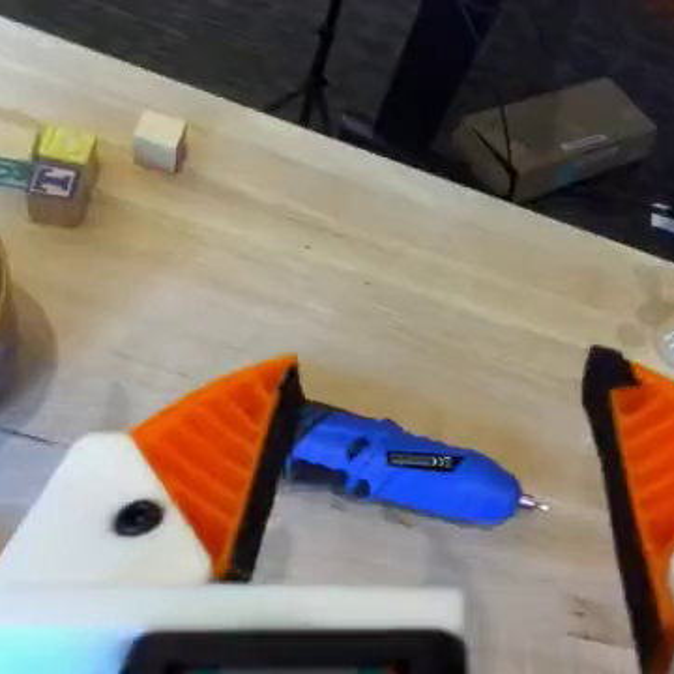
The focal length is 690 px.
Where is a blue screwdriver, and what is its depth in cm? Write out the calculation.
Position in the image: (382, 465)
Opposite edges: (411, 510), (428, 439)
Size in pixels = sqrt((428 - 411)**2 + (510 - 439)**2) = 73 px
Real size ~ 4.6 cm
Distance from the camera = focal length * real size / size in pixels = 690 * 4.6 / 73 = 43.5 cm
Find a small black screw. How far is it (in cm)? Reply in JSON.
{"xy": [141, 515], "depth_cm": 11.7}
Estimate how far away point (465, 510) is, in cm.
44.1
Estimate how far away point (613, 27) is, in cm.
255.7
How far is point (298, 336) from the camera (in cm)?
50.0
